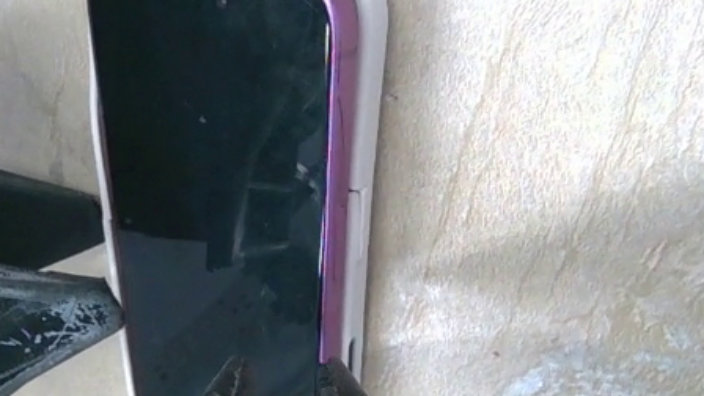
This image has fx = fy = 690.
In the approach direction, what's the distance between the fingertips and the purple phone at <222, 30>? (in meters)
approx. 0.05 m
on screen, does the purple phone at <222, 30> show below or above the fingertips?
above
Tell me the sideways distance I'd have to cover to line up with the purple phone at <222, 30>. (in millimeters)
13 mm to the left
